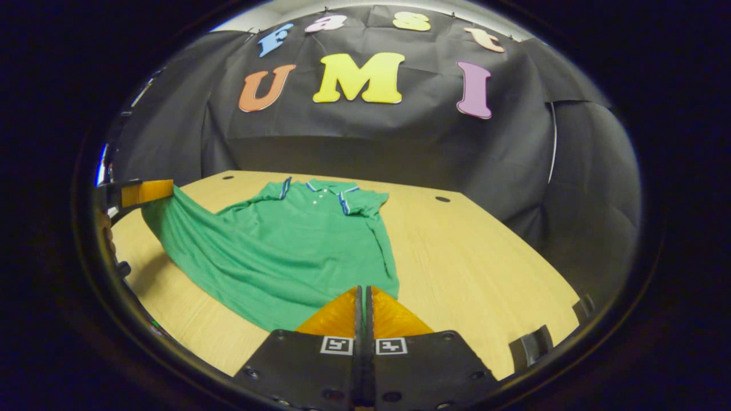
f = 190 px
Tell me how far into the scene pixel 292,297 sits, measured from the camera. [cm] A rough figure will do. The camera is 17 centimetres from pixel 292,297.
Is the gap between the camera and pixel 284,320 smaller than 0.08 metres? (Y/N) N
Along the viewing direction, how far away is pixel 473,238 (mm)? 351 millimetres or so.
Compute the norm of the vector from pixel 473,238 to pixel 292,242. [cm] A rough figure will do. 37 centimetres or so.
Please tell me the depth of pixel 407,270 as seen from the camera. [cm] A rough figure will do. It's 25 centimetres away.
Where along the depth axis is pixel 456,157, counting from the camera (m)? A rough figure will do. Depth: 0.63 metres.
